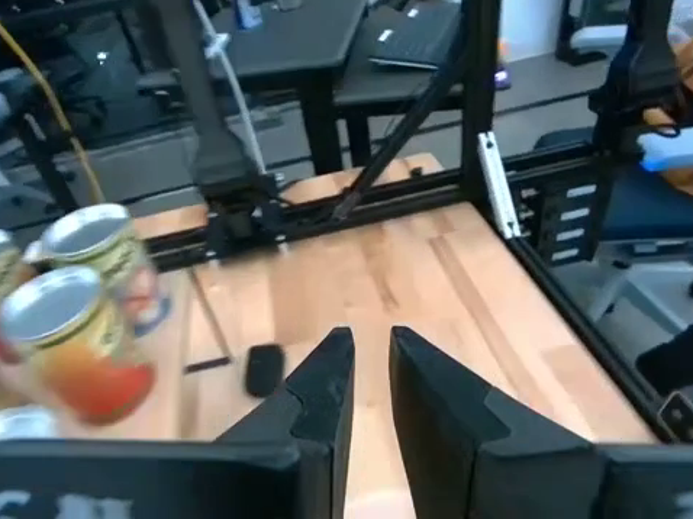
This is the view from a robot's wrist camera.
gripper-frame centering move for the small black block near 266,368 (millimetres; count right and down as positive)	-77, 235
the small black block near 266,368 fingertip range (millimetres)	432
